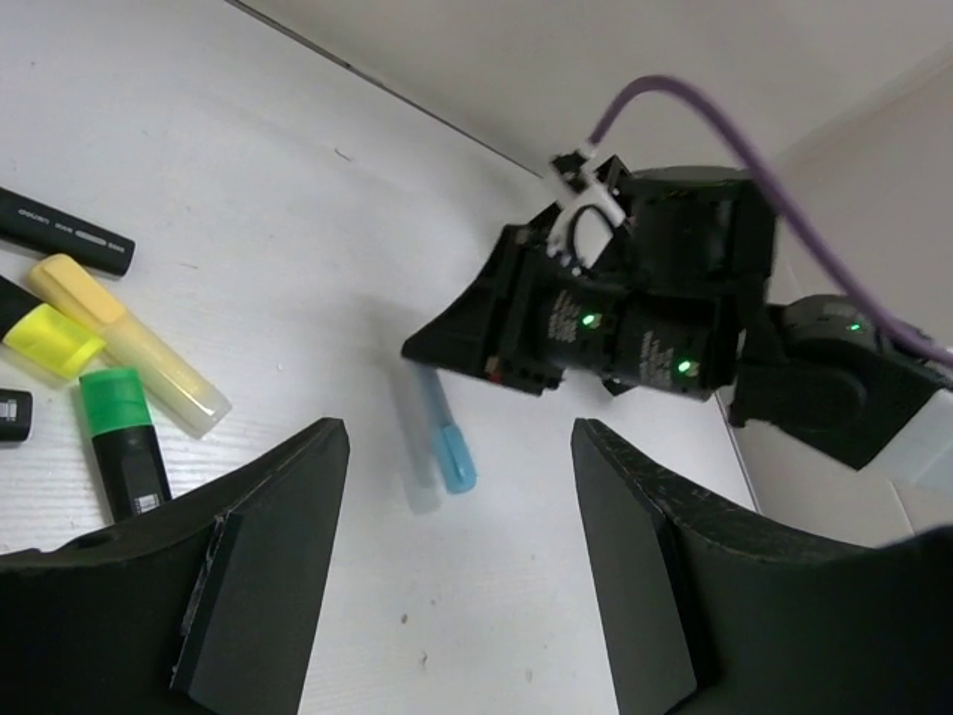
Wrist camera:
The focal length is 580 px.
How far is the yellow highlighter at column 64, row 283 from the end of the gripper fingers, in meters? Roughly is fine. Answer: Looks like 0.25 meters.
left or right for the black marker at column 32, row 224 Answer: I'm going with left.
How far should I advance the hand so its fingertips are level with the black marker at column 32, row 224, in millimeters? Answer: Around 156 millimeters forward.
